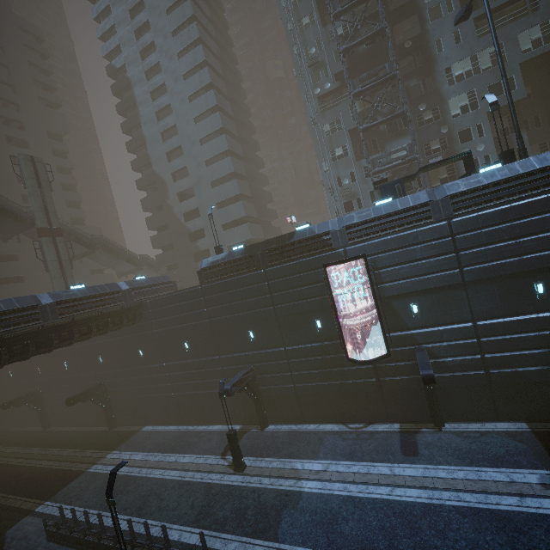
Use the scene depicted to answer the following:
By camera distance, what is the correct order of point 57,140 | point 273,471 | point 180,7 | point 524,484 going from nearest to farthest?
point 524,484 < point 273,471 < point 180,7 < point 57,140

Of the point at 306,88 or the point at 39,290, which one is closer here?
the point at 306,88

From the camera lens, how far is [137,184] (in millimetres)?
42500

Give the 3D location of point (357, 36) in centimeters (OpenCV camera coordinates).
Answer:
(832, -2392, 2758)

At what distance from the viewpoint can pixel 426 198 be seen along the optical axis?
53.6 ft

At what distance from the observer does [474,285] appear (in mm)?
15602

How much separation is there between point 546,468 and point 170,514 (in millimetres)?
18772

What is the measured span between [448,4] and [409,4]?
136 inches

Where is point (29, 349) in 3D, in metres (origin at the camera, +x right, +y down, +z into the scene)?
(-15.46, 4.68, 17.33)

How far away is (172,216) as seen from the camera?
4072cm

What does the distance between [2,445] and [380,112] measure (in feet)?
182

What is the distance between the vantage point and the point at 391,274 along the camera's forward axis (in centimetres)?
1700

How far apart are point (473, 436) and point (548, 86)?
32.5 metres

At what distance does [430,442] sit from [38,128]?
214 feet

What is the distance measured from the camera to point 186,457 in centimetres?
2019

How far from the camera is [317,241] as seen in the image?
19.0 m

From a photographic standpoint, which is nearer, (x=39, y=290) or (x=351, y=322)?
(x=351, y=322)

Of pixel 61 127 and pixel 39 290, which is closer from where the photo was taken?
pixel 39 290

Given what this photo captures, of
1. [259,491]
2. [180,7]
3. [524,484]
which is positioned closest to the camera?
[524,484]

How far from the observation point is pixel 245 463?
687 inches

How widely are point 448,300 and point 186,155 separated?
36737 mm

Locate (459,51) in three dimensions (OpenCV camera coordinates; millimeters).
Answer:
(17323, -20958, 25844)

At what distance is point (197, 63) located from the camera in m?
36.3
